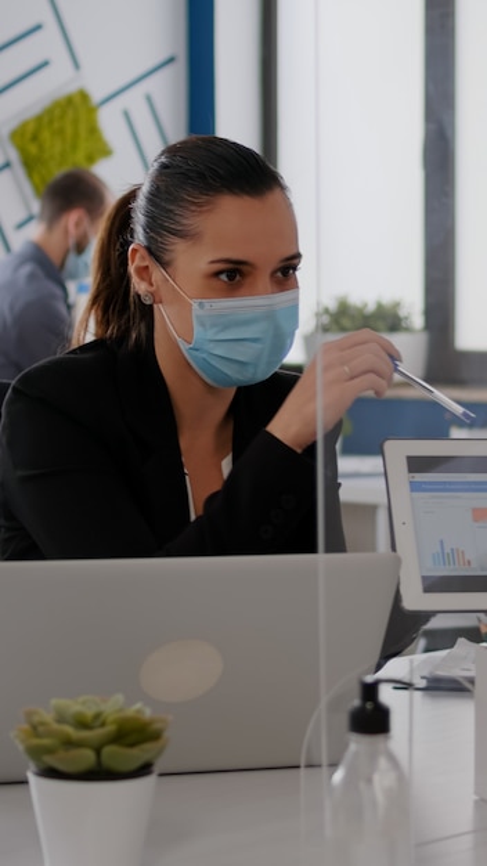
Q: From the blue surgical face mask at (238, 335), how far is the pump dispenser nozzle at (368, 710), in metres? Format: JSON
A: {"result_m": 0.91}
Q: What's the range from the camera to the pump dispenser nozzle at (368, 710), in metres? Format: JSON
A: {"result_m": 1.59}
